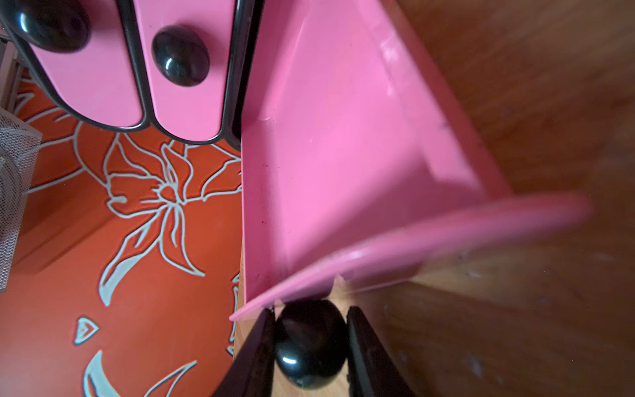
Operator: need width of the round black knob at <179, 51>
Answer in a sentence.
Robot: To fit around the round black knob at <179, 51>, the fingers should spread 2.8 centimetres.
Operator: Measure how far the glossy round knob at <312, 332> and the round black knob at <179, 51> are from each other. Answer in a sentence.
Robot: A string stretched from the glossy round knob at <312, 332> to the round black knob at <179, 51> would measure 14.5 centimetres.
Operator: Looking at this photo, what's the depth of the glossy round knob at <312, 332>? Answer in a sentence.
Robot: From the lens, the glossy round knob at <312, 332> is about 8.2 centimetres away.
